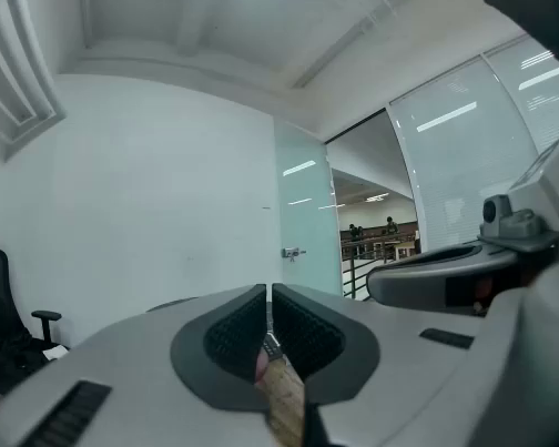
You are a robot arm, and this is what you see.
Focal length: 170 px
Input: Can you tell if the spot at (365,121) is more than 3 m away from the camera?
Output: no
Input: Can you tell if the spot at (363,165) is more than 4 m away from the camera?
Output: no
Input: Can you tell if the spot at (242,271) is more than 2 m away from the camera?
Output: no
